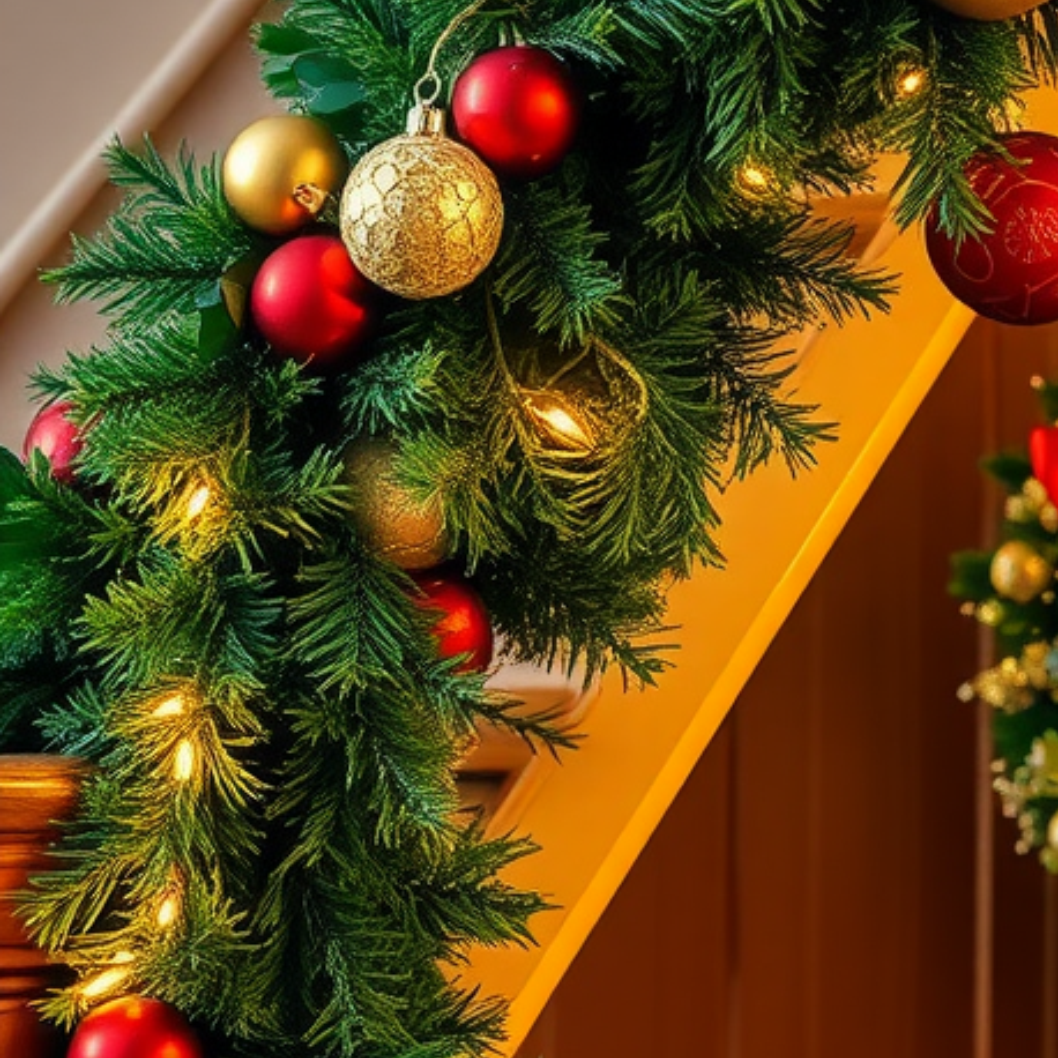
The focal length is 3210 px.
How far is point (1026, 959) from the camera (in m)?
2.539
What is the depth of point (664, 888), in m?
2.403
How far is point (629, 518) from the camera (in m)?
1.377
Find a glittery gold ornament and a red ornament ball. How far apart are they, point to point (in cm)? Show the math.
Glittery gold ornament: pixel (421, 211), depth ~ 128.1 cm
Red ornament ball: pixel (1033, 234), depth ~ 135.7 cm
Offset in the image plane ~ 25.2 cm
Depth offset = 135.7 - 128.1 = 7.6 cm
Straight-line distance = sqrt(offset in the image plane**2 + depth offset**2) = sqrt(25.2**2 + 7.6**2) = 26.3 cm
